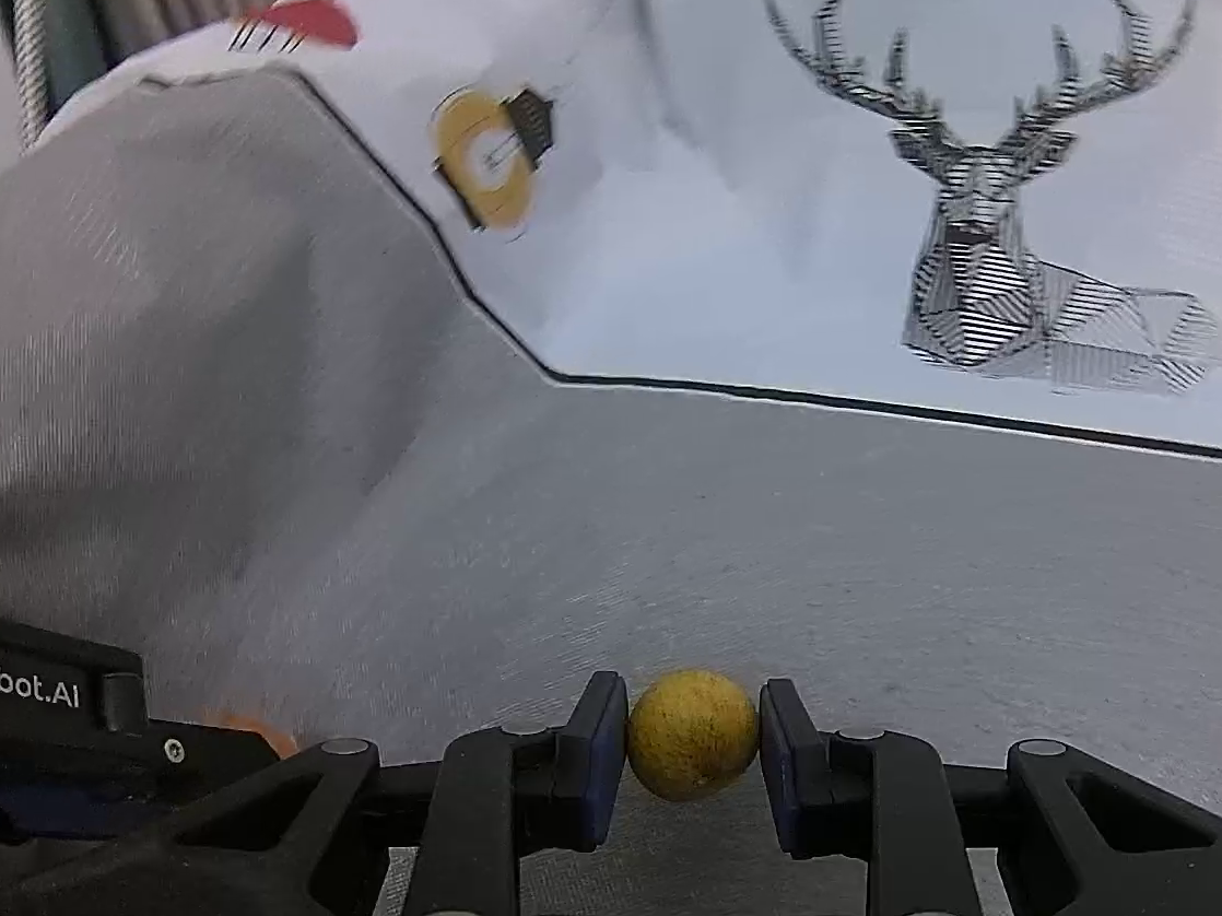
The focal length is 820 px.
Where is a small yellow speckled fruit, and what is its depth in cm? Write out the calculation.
Position in the image: (694, 735)
Edges: (693, 669), (693, 800)
Apparent size = 800 - 669 = 131 px
Real size ~ 2.1 cm
Distance = focal length * real size / apparent size = 820 * 2.1 / 131 = 13.1 cm
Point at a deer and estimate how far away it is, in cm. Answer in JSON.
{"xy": [976, 210], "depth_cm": 30.8}
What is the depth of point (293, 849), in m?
0.066
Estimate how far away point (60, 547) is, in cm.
18.1
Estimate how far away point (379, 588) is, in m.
0.254
